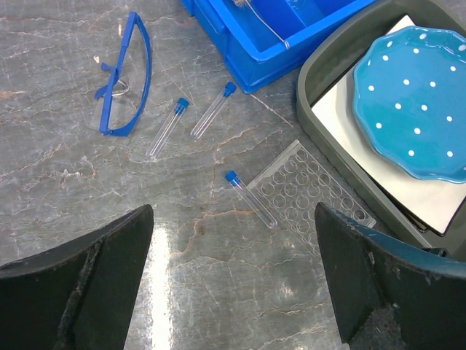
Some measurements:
How far apart sideways are the gripper tips and the blue divided bin at pixel (258, 58), and in what direction? No need to be exact.
Answer: Right: 2 centimeters.
Project the fingertip-to-blue divided bin at pixel (258, 58) vector onto the approach axis: how long is it? No need to be exact.
Answer: About 20 centimeters.
